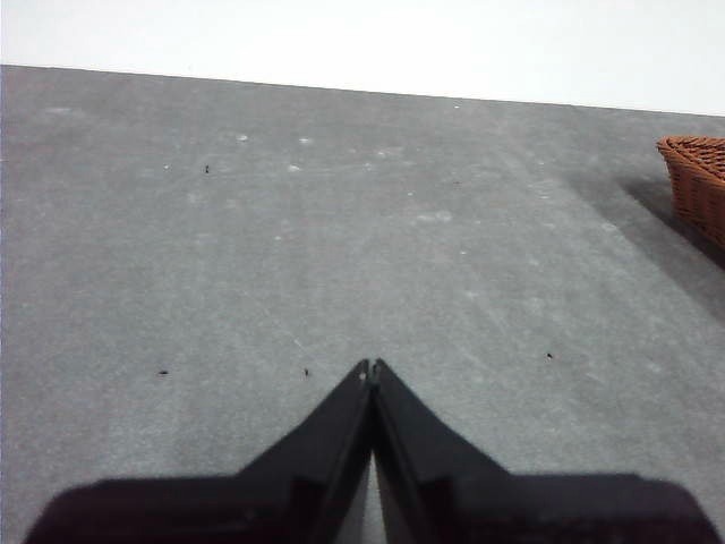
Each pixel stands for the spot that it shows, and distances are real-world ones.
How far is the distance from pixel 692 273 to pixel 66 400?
0.438 metres

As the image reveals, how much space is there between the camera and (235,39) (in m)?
0.652

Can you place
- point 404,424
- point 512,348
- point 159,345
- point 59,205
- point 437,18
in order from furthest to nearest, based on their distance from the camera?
point 437,18 > point 59,205 > point 512,348 > point 159,345 > point 404,424

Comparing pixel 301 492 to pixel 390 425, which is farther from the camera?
pixel 390 425

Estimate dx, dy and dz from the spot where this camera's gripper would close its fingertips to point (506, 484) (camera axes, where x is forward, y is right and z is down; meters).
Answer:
(-0.076, 0.015, -0.004)

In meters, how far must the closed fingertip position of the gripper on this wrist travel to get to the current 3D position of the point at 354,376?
0.015

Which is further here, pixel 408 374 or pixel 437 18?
pixel 437 18

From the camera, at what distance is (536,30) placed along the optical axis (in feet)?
2.327

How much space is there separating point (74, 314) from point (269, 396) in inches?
4.93

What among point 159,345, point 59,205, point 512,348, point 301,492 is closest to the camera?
point 301,492

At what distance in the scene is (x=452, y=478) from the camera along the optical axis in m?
0.058

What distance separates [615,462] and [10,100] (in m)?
0.627

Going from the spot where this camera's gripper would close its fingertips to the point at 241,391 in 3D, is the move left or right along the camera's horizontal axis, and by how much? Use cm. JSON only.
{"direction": "left", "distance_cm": 6.5}

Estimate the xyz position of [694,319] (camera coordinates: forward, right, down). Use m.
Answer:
(0.361, 0.226, 0.032)

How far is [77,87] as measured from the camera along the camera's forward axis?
584 millimetres

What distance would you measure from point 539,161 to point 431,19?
25.7 centimetres

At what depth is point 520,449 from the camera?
0.252 metres

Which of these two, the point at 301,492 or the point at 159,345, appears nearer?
the point at 301,492

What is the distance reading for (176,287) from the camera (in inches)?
12.59

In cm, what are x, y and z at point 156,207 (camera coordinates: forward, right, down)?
(39.3, -16.3, -4.9)

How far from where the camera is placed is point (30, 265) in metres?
0.320

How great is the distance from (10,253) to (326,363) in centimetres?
21.8

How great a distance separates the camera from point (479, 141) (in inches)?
23.73

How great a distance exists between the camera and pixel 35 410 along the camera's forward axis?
237 millimetres

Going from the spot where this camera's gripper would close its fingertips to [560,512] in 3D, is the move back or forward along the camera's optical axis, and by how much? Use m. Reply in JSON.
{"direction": "back", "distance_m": 0.080}

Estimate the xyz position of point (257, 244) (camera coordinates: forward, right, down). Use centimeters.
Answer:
(37.1, -8.2, -2.1)

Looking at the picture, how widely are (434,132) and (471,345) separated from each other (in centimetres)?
36.7
